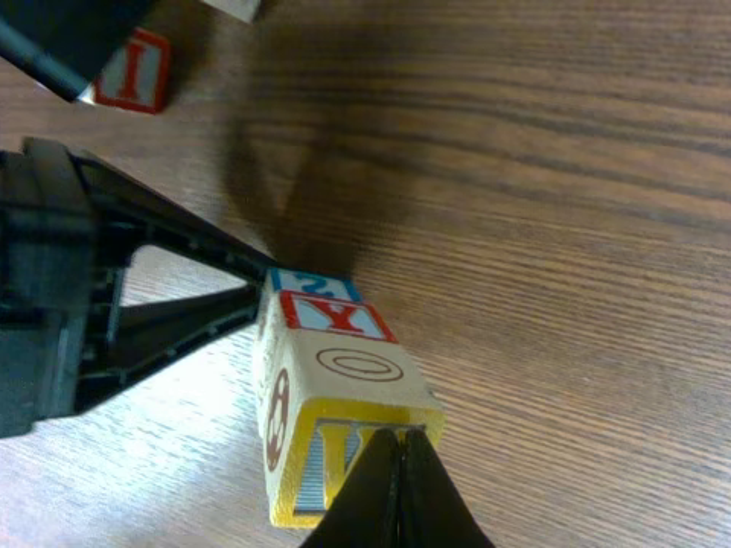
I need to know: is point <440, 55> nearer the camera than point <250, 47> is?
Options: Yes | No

Yes

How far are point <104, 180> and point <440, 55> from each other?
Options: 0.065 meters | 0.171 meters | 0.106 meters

0.106 meters

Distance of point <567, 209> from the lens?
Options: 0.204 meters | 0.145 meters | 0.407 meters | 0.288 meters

0.145 meters

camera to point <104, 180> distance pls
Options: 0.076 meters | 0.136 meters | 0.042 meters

0.136 meters

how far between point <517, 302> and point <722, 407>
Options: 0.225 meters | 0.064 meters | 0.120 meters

0.064 meters

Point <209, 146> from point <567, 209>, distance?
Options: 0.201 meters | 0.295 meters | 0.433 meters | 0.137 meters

0.137 meters

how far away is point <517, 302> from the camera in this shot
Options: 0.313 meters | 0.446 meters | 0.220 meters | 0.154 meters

0.154 meters

